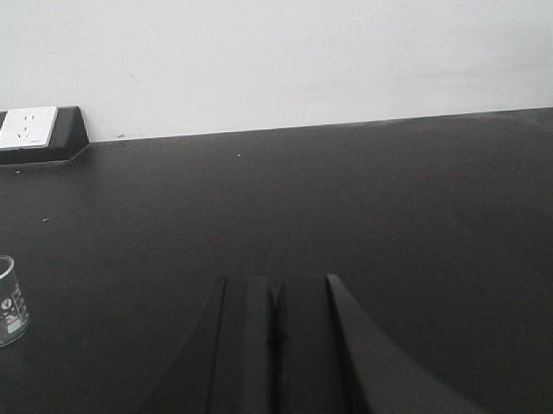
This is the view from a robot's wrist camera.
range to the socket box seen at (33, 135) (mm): 810
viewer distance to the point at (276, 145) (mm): 781
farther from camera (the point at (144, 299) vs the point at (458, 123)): point at (458, 123)
